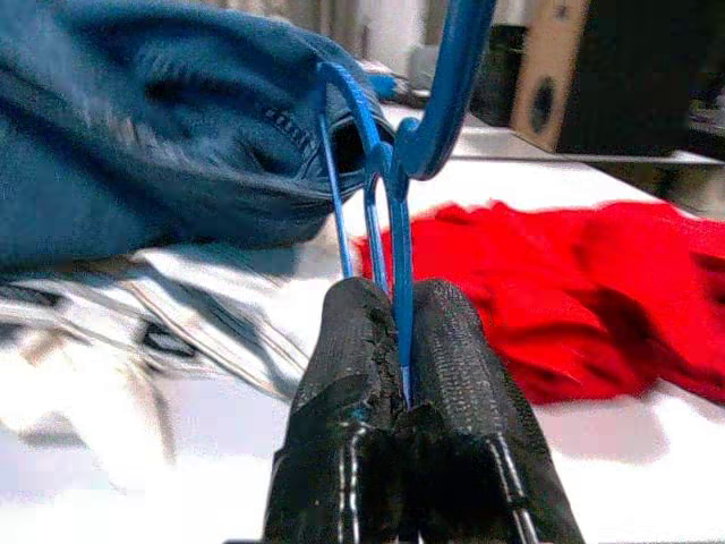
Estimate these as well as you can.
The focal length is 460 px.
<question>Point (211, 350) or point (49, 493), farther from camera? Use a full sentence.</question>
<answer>Of point (211, 350) and point (49, 493), the camera is farther from point (211, 350).</answer>
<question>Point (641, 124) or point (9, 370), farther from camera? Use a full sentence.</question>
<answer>Of point (641, 124) and point (9, 370), the camera is farther from point (641, 124).</answer>
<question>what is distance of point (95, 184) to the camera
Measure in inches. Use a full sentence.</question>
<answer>The depth of point (95, 184) is 9.0 in.</answer>
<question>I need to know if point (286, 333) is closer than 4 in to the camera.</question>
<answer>no</answer>
